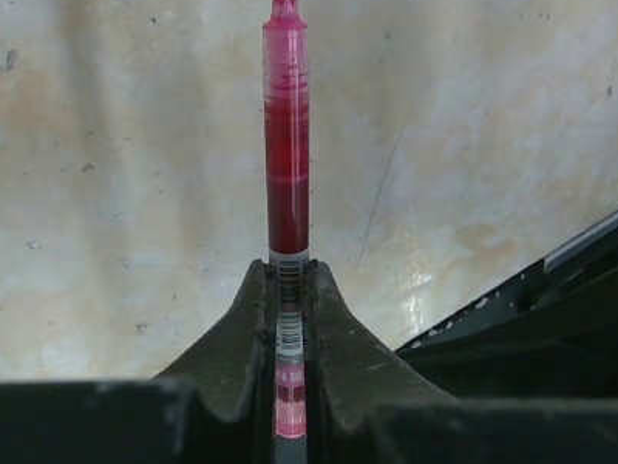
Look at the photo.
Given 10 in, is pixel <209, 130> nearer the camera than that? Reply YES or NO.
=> YES
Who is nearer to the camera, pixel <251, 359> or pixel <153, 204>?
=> pixel <251, 359>
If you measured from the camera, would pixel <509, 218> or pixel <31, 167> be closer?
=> pixel <31, 167>
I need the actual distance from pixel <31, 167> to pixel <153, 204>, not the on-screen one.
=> 1.6 in
